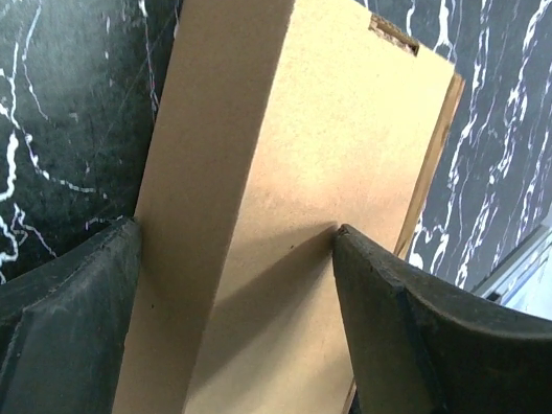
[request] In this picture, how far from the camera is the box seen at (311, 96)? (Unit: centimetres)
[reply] 11.7
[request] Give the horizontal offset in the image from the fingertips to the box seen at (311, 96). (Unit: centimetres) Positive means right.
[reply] 2.0
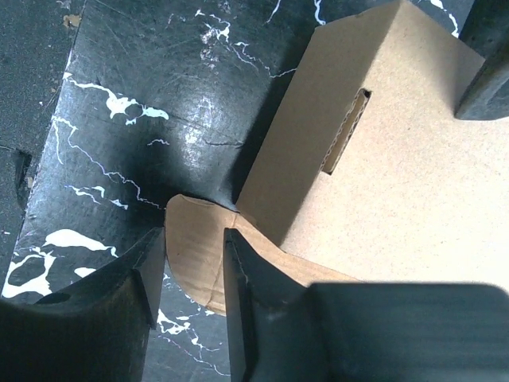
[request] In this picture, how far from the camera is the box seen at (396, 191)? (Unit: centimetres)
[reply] 12.6
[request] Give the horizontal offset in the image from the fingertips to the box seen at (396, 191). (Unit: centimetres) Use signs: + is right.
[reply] 7.6
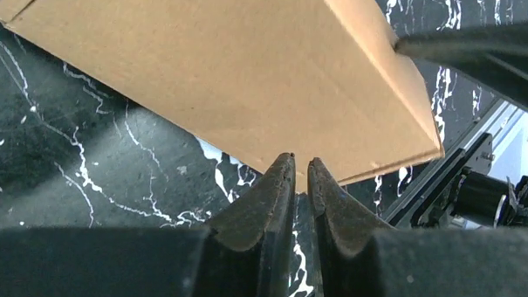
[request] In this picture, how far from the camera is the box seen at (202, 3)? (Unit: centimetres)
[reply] 12.5
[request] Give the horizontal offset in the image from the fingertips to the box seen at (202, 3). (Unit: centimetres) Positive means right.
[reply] -3.2
